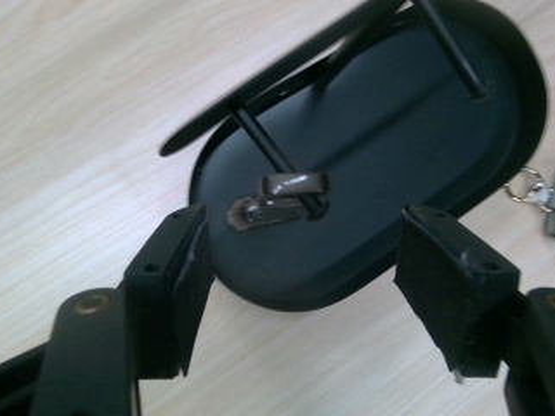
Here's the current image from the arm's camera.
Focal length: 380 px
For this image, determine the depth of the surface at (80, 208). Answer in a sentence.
I'd estimate 0.270 metres.

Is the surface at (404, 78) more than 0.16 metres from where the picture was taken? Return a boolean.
true

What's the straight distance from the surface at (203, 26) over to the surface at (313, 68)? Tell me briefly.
Approximately 0.090 metres.

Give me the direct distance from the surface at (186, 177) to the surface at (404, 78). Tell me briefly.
Looks like 0.190 metres.

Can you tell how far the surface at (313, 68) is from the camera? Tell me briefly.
About 0.283 metres from the camera.

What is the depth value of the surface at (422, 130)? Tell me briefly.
Close to 0.306 metres.

